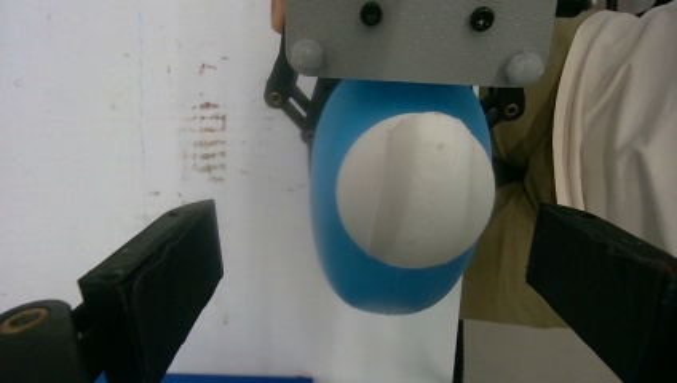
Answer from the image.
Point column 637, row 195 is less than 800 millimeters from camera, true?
yes

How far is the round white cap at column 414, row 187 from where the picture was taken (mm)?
about 69 millimeters

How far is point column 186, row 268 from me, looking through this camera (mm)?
about 78 millimeters

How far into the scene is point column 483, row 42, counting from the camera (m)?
about 0.075 meters

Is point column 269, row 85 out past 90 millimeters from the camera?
yes

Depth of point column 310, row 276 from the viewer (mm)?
about 325 millimeters

